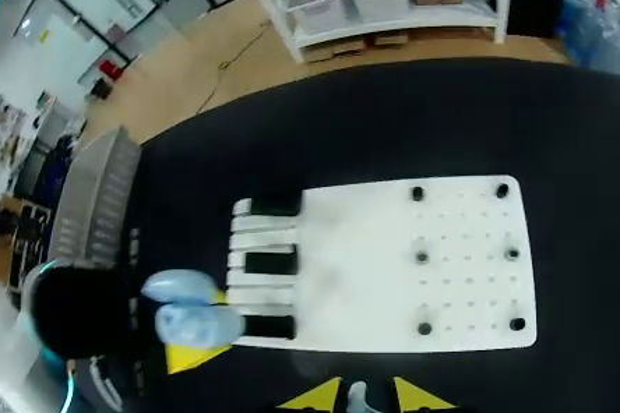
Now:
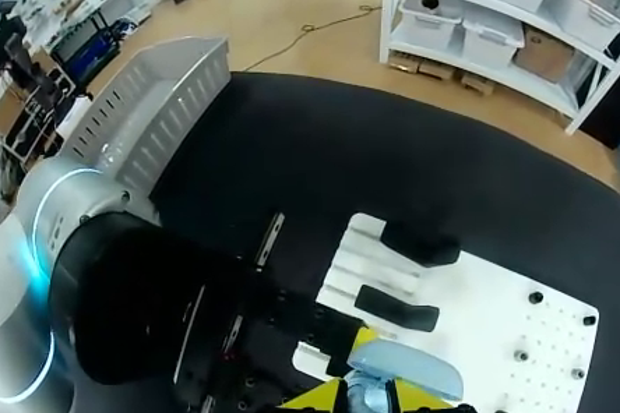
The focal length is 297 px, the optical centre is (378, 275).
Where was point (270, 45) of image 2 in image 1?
[199, 95]
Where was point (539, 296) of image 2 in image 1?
[420, 190]
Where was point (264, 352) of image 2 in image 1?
hidden
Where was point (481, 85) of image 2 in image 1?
[395, 39]
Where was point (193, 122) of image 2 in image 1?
[127, 195]
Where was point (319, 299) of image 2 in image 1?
[227, 281]
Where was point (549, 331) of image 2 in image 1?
[453, 221]
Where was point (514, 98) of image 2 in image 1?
[432, 35]
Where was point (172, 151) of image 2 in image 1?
[120, 223]
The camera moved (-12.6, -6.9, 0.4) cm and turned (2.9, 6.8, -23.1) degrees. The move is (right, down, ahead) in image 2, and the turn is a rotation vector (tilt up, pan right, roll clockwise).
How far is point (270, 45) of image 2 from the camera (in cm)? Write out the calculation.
Same point in image 1: (199, 95)
Lens distortion: too large to triangulate
Estimated depth ≈ 137.8 cm
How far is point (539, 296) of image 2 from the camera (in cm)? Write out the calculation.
Same point in image 1: (420, 190)
Lens distortion: too large to triangulate
Estimated depth ≈ 25.9 cm
